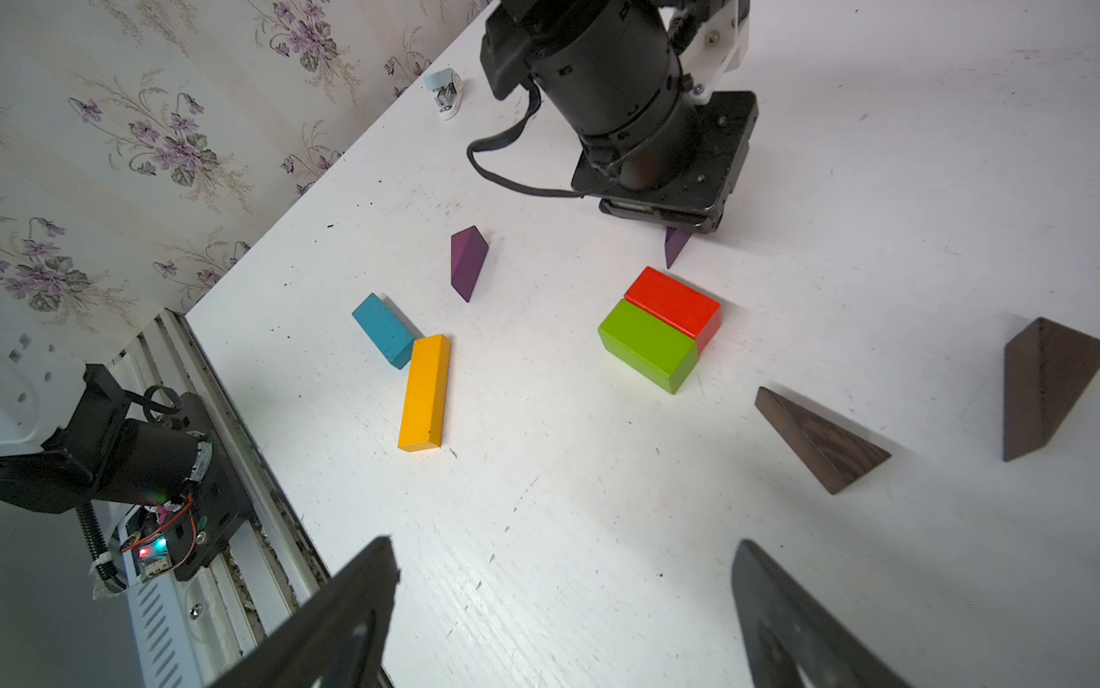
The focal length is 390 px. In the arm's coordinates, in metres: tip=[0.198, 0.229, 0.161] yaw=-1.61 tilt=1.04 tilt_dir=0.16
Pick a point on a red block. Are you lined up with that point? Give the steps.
Red block: pixel (659, 294)
Going straight down, the gripper lands at: (643, 581)
Error right in the picture ≈ 0.033 m
Error up in the picture ≈ 0.160 m
Picture right, in the arm's axes = (cos(yaw), sin(yaw)) = (cos(-1.61), sin(-1.61)) = (-0.039, -0.999)
Picture up, in the arm's axes = (-sin(yaw), cos(yaw)) = (0.999, -0.039)
Move = error right · picture right + error up · picture up = 0.033 · (-0.039, -0.999) + 0.160 · (0.999, -0.039) = (0.159, -0.039) m
Target = tip + move = (0.198, 0.229) + (0.159, -0.039) = (0.357, 0.190) m
Length of the move = √(0.159² + (-0.039)²) = 0.164 m
Lined up (within 0.02 m)? 0.164 ≥ 0.02, so no
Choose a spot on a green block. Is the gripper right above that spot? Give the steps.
Green block: pixel (647, 342)
Going straight down, the gripper lands at: (643, 581)
Error right in the picture ≈ 0.021 m
Error up in the picture ≈ 0.128 m
Picture right, in the arm's axes = (cos(yaw), sin(yaw)) = (cos(-1.61), sin(-1.61)) = (-0.039, -0.999)
Picture up, in the arm's axes = (-sin(yaw), cos(yaw)) = (0.999, -0.039)
Move = error right · picture right + error up · picture up = 0.021 · (-0.039, -0.999) + 0.128 · (0.999, -0.039) = (0.127, -0.026) m
Target = tip + move = (0.198, 0.229) + (0.127, -0.026) = (0.325, 0.203) m
Length of the move = √(0.127² + (-0.026)²) = 0.130 m
Lined up (within 0.02 m)? 0.130 ≥ 0.02, so no
